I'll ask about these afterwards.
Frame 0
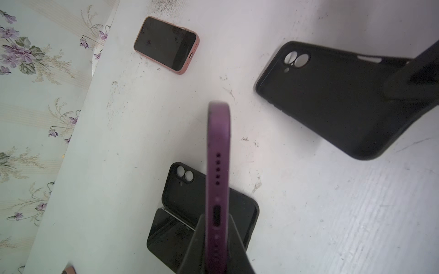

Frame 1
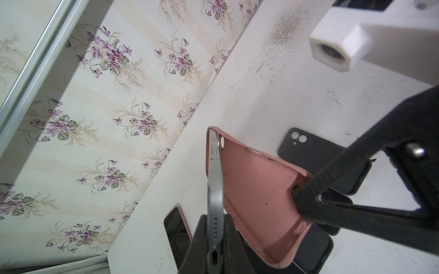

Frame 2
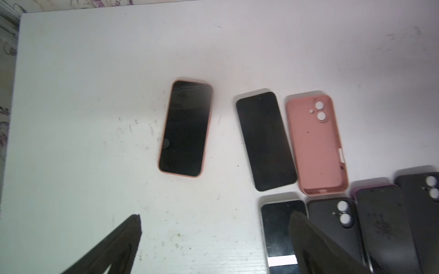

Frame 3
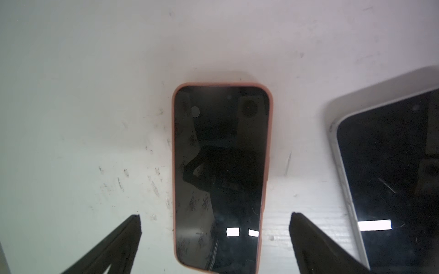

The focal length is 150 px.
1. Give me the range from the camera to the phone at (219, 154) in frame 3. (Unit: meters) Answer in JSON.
{"estimate_m": 0.117}
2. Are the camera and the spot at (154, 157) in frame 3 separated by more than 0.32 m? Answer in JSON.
{"estimate": false}
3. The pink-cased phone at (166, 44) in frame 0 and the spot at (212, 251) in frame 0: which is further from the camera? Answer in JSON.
{"estimate": "pink-cased phone at (166, 44) in frame 0"}
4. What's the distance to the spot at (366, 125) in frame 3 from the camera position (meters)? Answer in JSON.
{"estimate_m": 0.095}
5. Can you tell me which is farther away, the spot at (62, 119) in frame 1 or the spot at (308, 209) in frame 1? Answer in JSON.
{"estimate": "spot at (62, 119) in frame 1"}
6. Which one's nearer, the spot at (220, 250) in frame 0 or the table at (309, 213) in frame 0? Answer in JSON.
{"estimate": "spot at (220, 250) in frame 0"}
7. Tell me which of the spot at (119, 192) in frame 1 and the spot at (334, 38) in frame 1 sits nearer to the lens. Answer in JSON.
{"estimate": "spot at (334, 38) in frame 1"}
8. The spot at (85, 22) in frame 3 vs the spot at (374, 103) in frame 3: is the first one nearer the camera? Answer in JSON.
{"estimate": false}
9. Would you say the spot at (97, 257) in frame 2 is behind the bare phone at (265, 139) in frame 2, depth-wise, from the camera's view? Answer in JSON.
{"estimate": false}
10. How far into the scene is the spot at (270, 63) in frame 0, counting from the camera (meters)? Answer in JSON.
{"estimate_m": 0.215}
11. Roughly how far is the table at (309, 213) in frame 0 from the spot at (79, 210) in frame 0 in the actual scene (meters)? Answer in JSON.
{"estimate_m": 0.468}
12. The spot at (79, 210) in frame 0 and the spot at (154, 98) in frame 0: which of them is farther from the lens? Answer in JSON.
{"estimate": "spot at (79, 210) in frame 0"}
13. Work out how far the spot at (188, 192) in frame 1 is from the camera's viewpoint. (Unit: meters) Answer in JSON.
{"estimate_m": 0.479}
